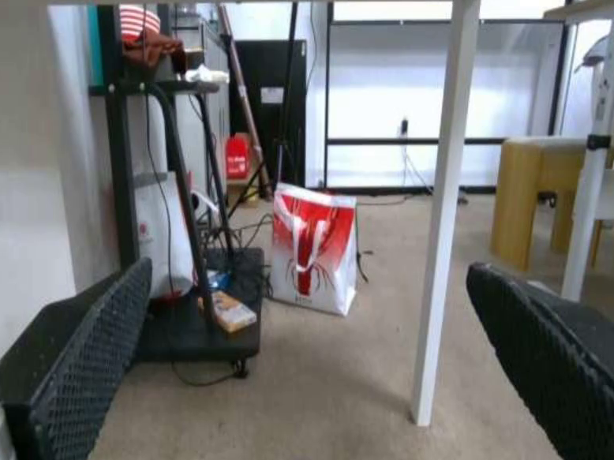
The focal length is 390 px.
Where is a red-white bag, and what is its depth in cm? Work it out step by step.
Location: (313, 248)
Endpoints: (272, 248), (357, 251)
Apparent size = sqrt((357 - 272)^2 + (251 - 248)^2) = 85 px
Real size: about 30.5 cm
Depth = focal length * real size / apparent size = 390 * 30.5 / 85 = 139.9 cm
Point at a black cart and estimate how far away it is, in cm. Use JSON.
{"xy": [199, 323], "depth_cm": 112.7}
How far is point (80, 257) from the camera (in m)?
0.939
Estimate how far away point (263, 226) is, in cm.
225.9
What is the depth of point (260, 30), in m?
2.682
